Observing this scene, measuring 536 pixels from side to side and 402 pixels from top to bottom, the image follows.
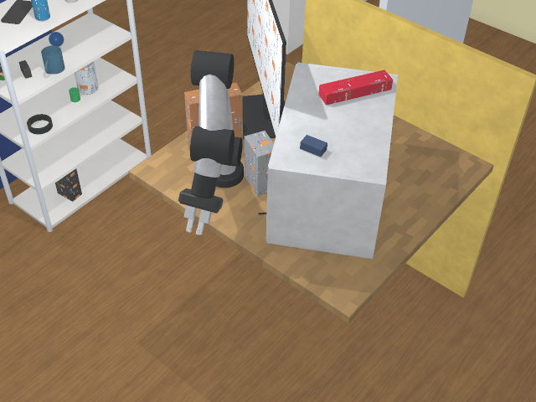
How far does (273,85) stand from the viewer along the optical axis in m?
2.152

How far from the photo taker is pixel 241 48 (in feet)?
13.408

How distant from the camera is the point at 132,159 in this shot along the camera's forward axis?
3429 mm

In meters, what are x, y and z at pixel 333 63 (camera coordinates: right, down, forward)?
(0.235, -0.491, 2.698)

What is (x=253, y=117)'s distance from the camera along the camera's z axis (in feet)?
8.065

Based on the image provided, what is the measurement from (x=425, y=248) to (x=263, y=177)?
1.000 meters

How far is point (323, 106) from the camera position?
207.0cm

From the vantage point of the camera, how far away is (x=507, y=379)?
2677 millimetres

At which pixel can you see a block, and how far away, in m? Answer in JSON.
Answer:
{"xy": [313, 146], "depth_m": 1.919}

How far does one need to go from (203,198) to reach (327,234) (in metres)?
0.384

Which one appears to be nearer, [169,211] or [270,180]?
[270,180]

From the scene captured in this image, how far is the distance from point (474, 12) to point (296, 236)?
277.6 cm

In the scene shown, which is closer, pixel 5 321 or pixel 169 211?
pixel 5 321

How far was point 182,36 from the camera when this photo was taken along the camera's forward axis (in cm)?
416.1

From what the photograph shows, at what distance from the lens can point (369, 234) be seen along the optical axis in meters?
1.993

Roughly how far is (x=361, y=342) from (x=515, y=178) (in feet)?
3.859

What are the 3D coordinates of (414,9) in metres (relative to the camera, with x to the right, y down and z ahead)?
(0.644, -0.844, 3.334)

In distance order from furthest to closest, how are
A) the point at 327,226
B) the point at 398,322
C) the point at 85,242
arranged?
the point at 85,242 > the point at 398,322 > the point at 327,226
